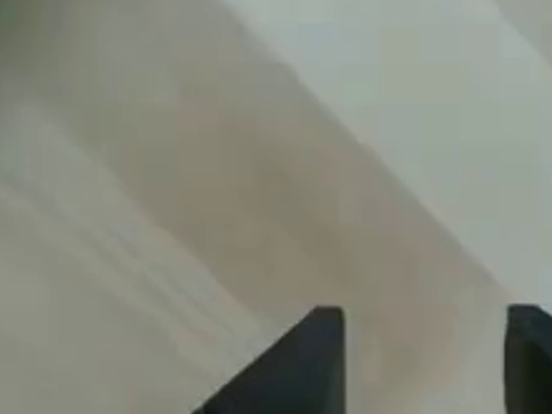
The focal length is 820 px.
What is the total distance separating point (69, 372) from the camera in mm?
198

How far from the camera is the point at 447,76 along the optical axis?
0.620 feet

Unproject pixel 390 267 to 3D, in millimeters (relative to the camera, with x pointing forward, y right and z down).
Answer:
(194, 28, 14)

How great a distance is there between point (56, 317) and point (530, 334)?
0.434 feet

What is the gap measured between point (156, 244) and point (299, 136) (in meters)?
0.042

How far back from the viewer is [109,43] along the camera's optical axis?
0.189 m

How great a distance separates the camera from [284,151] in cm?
19.2

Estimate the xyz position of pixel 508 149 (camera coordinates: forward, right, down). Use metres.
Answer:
(0.191, 0.056, -0.014)

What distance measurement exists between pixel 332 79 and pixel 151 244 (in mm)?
58

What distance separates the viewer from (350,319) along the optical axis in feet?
0.642

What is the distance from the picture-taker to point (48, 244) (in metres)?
0.195

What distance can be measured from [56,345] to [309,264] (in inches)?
2.48

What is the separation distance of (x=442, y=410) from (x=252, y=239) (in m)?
0.063

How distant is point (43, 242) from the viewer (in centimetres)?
19.5

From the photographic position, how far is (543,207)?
192mm

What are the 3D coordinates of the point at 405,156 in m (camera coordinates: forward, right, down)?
(0.191, 0.031, -0.012)

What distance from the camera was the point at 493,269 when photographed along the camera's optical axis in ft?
0.636
